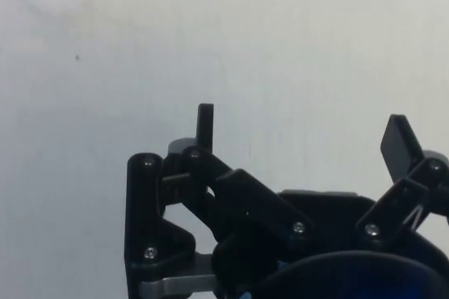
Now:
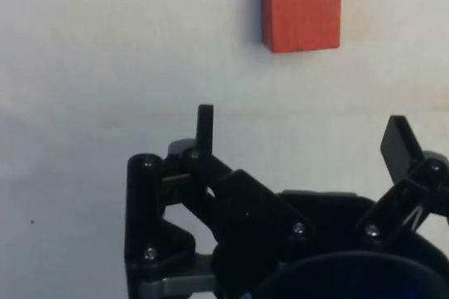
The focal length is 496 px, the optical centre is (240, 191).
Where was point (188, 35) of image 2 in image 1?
out of view
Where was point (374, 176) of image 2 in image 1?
[401, 35]
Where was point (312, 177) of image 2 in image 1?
[342, 32]
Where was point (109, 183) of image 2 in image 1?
[152, 28]
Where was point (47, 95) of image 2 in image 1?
out of view
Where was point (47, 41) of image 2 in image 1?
out of view
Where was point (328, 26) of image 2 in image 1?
out of view
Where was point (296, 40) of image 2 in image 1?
out of view
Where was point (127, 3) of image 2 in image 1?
out of view
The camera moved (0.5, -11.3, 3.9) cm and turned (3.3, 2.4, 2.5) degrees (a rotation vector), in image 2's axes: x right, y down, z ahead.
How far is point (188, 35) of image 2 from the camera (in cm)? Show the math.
Match in image 1: out of view, so can't triangulate
Depth by eye: about 38.4 cm
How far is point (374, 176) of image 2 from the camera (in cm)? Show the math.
Match in image 1: (401, 35)
Lens distortion: small
Without the rotation = (401, 35) rotated by (-3.3, -2.4, -2.5) degrees = (370, 61)
Shift in y = 61 - 176 = -115 px
Pixels from centre = 61 - 191 = -130 px
Depth = (focal length * move down - pixels from centre * move ahead) / shift = (496 * (-11.3) - (-130) * 3.9) / (-115) = (-5604.8 - (-507)) / (-115) = -5097.8 / (-115) = 44.3 cm
